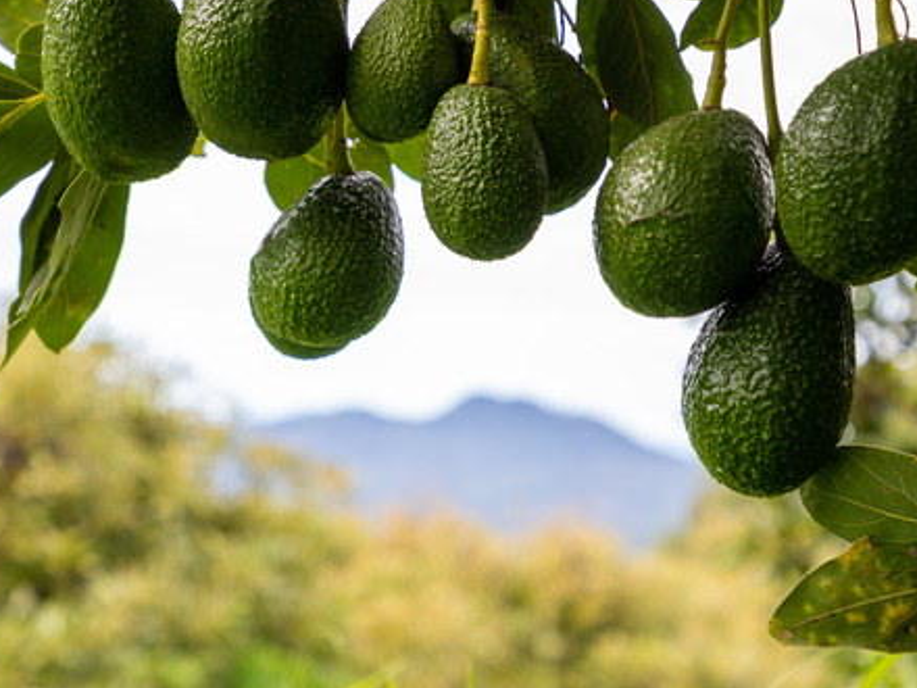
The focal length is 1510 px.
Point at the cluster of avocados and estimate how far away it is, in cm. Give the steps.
Position in the image: (790, 274)
Endpoints: (690, 436), (886, 44)
Size in the image = sqrt((886 - 690)^2 + (436 - 44)^2) = 438 px
Actual size ≈ 18.5 cm
Distance = focal length * actual size / size in the image = 1510 * 18.5 / 438 = 63.8 cm
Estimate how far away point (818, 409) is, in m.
0.641
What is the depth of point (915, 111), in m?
0.598
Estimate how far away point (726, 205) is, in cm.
63.7
